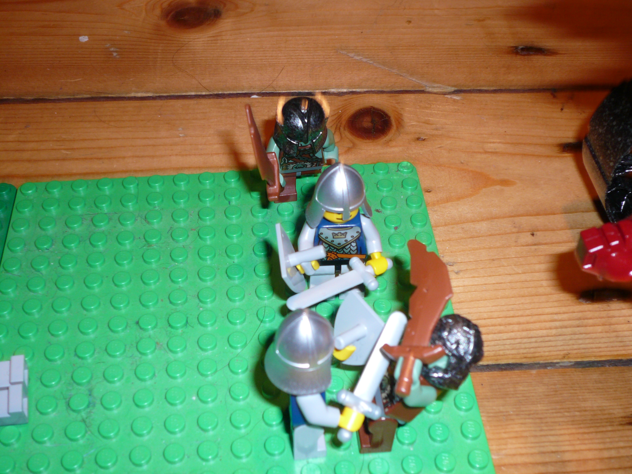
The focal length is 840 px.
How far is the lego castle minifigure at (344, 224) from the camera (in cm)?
22.1
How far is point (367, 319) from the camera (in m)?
0.199
